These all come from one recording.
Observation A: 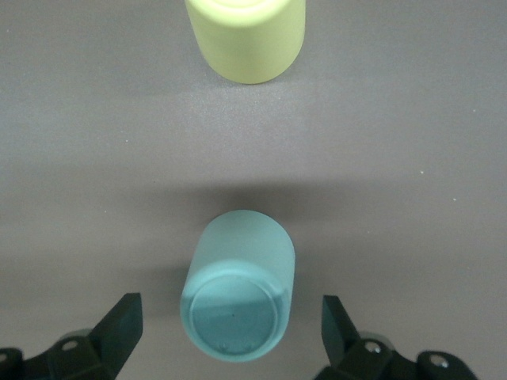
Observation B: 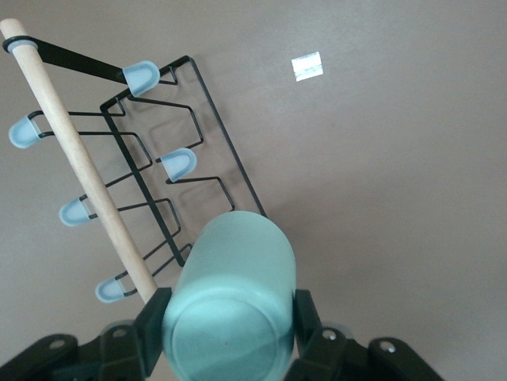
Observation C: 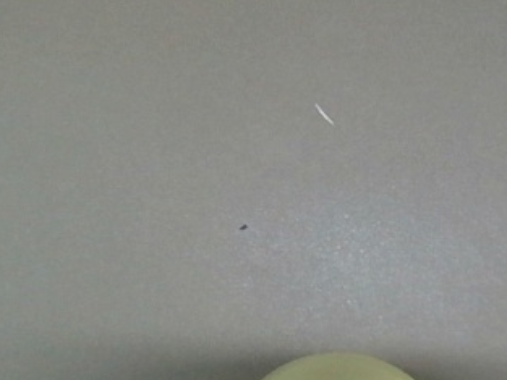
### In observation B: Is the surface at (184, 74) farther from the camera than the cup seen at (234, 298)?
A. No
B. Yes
B

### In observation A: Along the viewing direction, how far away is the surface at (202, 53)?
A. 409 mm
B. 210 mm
B

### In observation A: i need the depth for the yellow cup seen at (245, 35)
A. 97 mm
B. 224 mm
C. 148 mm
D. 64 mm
C

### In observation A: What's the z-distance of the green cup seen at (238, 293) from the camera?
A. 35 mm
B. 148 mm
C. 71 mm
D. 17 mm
B

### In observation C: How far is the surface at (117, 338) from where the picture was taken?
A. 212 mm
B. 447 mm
A

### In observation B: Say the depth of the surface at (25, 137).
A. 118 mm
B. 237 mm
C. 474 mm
B

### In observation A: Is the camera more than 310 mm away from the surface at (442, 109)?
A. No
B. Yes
A

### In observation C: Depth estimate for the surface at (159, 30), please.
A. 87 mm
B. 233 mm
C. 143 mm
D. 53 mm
B

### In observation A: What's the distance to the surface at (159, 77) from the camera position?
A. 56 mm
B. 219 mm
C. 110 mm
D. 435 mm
B

